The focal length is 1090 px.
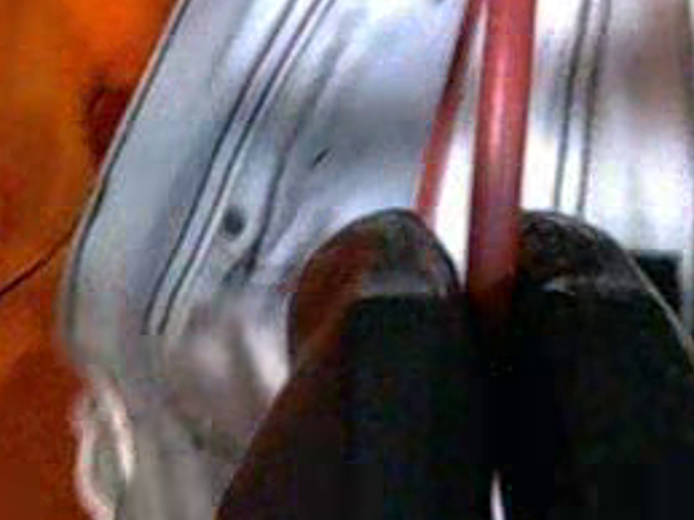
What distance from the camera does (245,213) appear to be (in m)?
0.176

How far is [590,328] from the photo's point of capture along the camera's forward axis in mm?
72

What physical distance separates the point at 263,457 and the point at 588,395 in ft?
0.067

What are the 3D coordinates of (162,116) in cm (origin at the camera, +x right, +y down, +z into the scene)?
(-3.0, -2.4, 17.7)

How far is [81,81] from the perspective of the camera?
0.912 ft

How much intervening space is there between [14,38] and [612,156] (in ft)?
0.527

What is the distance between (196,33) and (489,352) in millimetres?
106

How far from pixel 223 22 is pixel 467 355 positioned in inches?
4.28

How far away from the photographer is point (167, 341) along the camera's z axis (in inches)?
7.28

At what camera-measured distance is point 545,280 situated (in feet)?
0.259

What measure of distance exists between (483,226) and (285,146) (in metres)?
0.090

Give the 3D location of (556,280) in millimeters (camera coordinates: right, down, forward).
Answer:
(15, 1, 78)

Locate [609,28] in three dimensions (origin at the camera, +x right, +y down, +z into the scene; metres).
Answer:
(0.036, -0.032, 0.145)

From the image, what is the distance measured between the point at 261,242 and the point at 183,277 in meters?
0.015

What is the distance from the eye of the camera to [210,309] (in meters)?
0.181

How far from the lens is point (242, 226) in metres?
0.176

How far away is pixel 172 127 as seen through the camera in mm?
177

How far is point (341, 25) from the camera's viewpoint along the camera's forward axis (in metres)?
0.163
